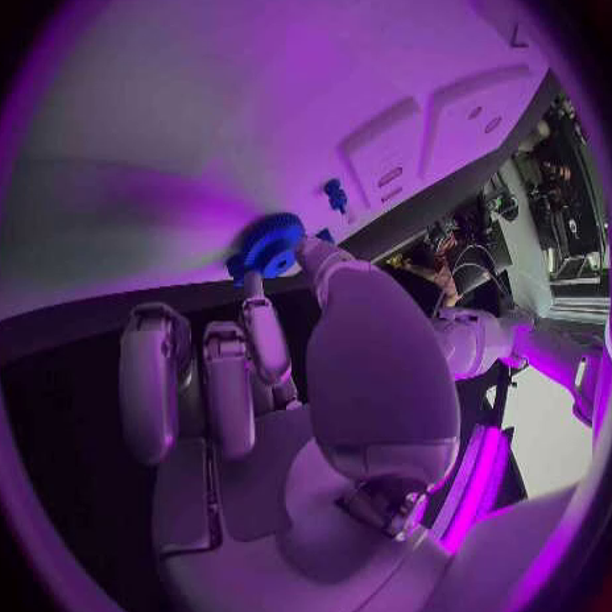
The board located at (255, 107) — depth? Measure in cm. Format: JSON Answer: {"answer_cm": 5.0}
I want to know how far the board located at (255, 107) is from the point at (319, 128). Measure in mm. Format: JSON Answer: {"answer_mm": 36}
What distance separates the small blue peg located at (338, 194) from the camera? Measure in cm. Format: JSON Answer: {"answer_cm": 12.1}
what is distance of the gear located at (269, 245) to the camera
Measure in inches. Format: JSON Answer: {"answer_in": 5.6}
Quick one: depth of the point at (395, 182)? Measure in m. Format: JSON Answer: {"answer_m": 0.139}
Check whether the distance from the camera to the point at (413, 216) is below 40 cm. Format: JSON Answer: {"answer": true}
